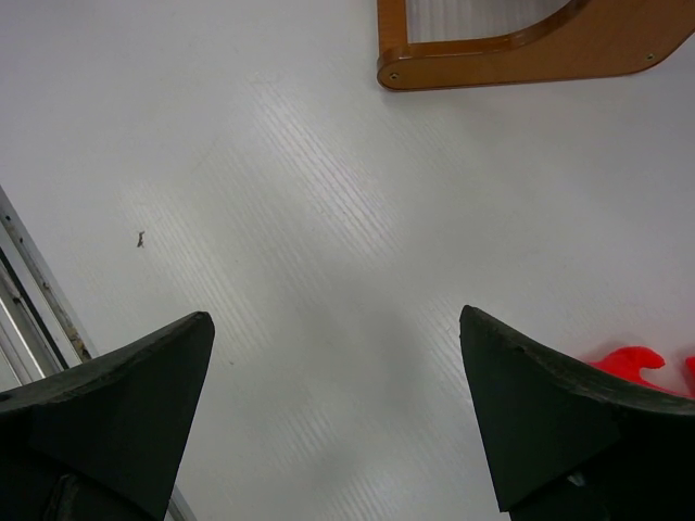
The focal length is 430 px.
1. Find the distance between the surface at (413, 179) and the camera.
around 0.302 m
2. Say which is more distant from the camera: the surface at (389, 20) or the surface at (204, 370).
the surface at (389, 20)
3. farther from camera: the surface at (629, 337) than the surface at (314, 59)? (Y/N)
N
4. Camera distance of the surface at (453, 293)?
around 0.288 m
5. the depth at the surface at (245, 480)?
around 0.284 m
